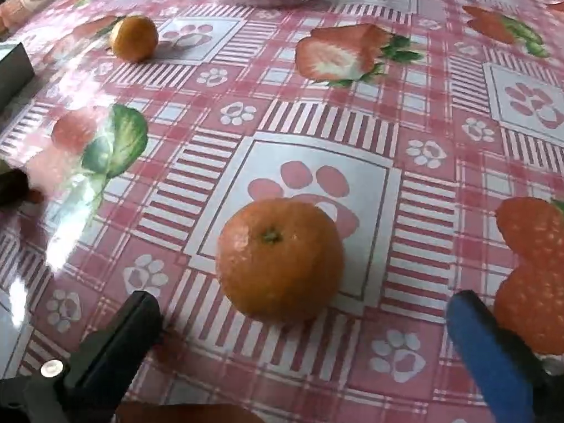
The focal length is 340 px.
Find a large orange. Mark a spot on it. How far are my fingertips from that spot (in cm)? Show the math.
Where the fingertips would meet: pixel (305, 292), depth ≈ 12.9 cm
Large orange: pixel (281, 255), depth ≈ 9.1 cm
Forward = object depth − fingertip depth = 9.1 − 12.9 = -3.8 cm
Right of the fingertips ≈ -0.7 cm
Down from the fingertips ≈ -2.1 cm
Total distance = √(forward² + right² + down²) = √((-3.8)² + (-0.7)² + (-2.1)²) = 4.4 cm
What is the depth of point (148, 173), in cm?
14.7
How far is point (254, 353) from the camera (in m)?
0.103
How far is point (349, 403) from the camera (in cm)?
9.3
